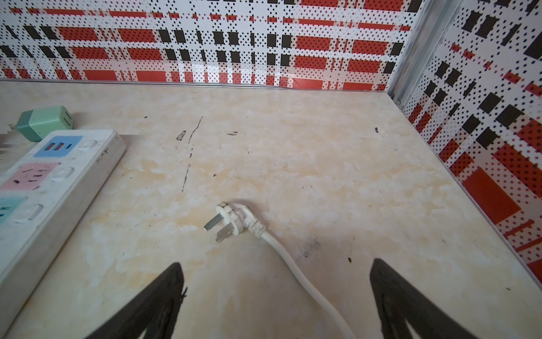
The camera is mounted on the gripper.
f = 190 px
To grab the long white power strip, should the operator jog the gripper to the left or right, as seen in the camera image?
Options: right | left
Answer: left
Which way, left or right, should the robot turn its wrist to bring the long white power strip to the middle of the picture?
Options: right | left
Answer: left
From the middle of the image, which direction, right or left, should a sideways sweep go so that it meets the green plug on its way to the border?
Options: right | left
Answer: left
